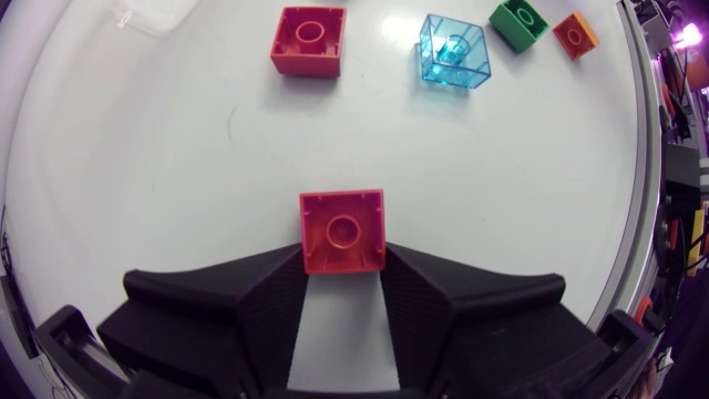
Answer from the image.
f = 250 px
More than 0.09 m between the camera and the table at (133, 166)? True or false?
Answer: true
Depth order question: does the green brick at (519, 22) come after point (284, 361) going away from the camera? True or false?
Answer: true
How far does the table at (133, 166) sit from the green brick at (519, 22)?
Answer: 0.255 m
How distant is point (541, 72) from the red brick at (343, 227)?
Answer: 0.167 m
In three-dimensional space, how far apart are point (317, 183) and point (284, 361)?
Answer: 0.079 m
What's the z-distance of the red brick at (343, 227) from the camera?
Answer: 0.100 m
Is point (283, 337) set back farther from the camera than point (472, 245)? True or false?
Answer: false
Tell me how far into the scene point (541, 72) sits, measured from the camera.
Answer: 0.122 m
